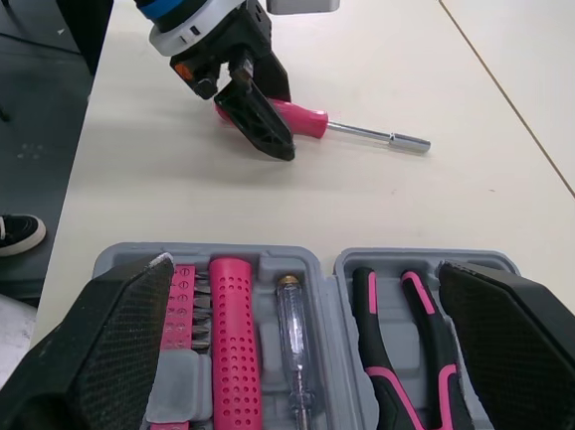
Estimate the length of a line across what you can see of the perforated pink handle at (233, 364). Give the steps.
True span ~ 2.2 cm
Edge pixels: (211, 365), (258, 364)
Span in the image = sqrt((258 - 211)**2 + (365 - 364)**2) = 47 px
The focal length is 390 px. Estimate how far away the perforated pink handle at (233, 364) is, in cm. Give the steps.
Distance from the camera = focal length * true span / span in the image = 390 * 2.2 / 47 = 18.3 cm
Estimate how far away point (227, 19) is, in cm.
22.5
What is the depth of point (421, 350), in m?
0.206
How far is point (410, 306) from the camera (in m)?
0.220
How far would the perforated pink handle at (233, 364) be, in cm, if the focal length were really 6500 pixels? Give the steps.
Distance from the camera = focal length * true span / span in the image = 6500 * 2.2 / 47 = 304.3 cm
